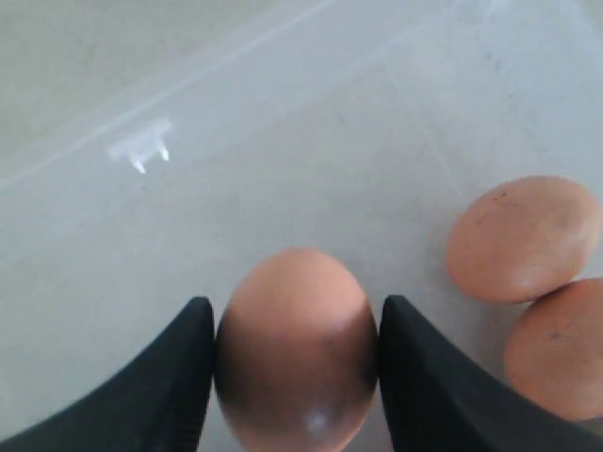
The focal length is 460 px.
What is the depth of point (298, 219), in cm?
22.5
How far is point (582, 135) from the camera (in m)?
0.215
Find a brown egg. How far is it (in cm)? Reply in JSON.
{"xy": [296, 362], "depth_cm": 10.4}
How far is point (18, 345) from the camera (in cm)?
23.0
